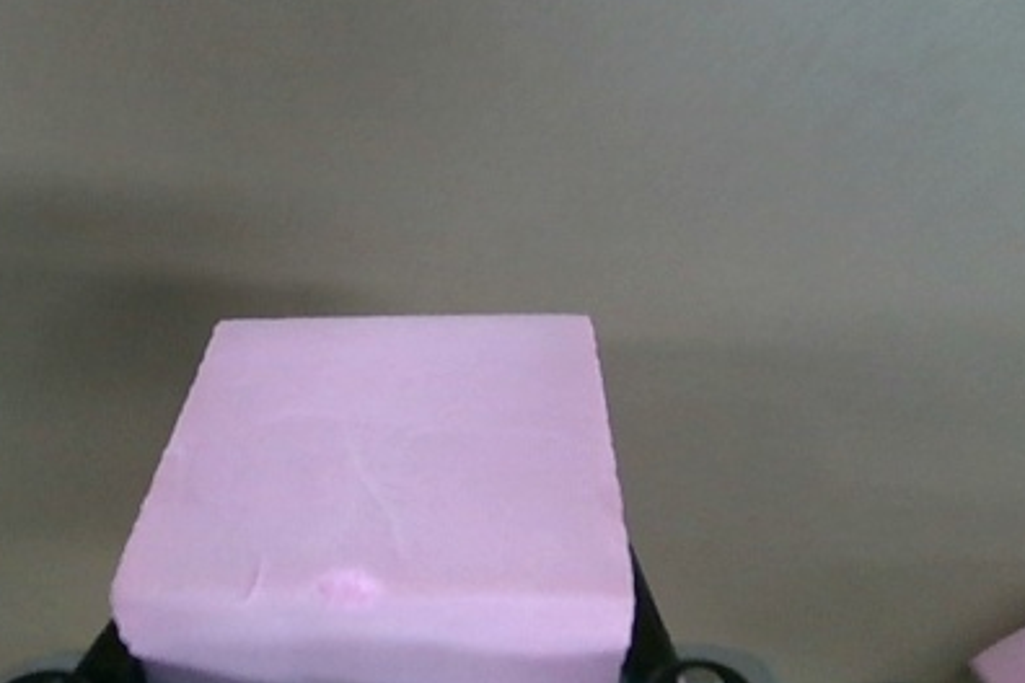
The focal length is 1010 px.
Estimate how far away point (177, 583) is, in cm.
12.4
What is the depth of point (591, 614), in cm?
12.4
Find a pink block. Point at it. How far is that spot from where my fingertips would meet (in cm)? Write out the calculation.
Where the fingertips would meet: pixel (398, 580), depth ~ 16.4 cm
Pink block: pixel (374, 606), depth ~ 12.4 cm
Ahead = object depth - fingertip depth = 12.4 - 16.4 = -4.0 cm
Right of the fingertips ~ 0.0 cm
Down from the fingertips ~ -1.1 cm
Total distance = sqrt(ahead**2 + right**2 + down**2) = sqrt((-4.0)**2 + 0.0**2 + (-1.1)**2) = 4.1 cm
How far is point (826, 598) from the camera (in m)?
0.313
